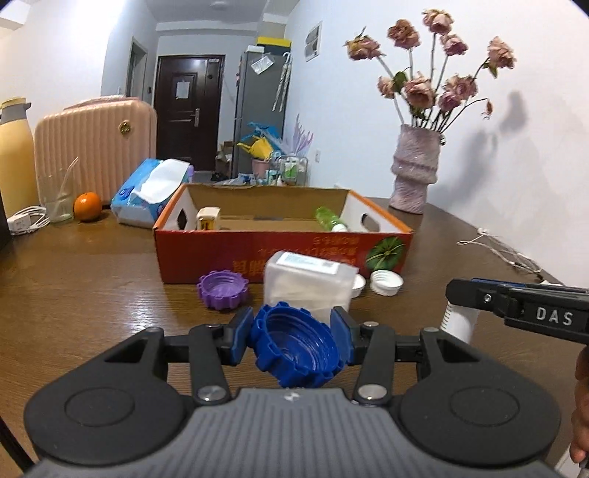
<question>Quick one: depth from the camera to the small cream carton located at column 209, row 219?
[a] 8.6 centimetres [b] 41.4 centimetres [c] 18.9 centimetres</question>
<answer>b</answer>
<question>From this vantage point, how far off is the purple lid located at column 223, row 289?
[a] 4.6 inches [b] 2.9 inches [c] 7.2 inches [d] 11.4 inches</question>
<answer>d</answer>
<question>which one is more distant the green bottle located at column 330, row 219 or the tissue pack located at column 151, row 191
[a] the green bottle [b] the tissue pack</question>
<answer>a</answer>
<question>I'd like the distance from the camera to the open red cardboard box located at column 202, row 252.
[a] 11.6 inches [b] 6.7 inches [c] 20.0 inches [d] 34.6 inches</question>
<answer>a</answer>
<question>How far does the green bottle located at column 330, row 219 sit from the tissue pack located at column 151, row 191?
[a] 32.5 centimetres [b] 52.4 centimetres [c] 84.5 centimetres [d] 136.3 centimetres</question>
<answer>a</answer>
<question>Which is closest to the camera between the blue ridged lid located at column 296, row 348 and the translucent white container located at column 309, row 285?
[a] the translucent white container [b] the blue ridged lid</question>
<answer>b</answer>
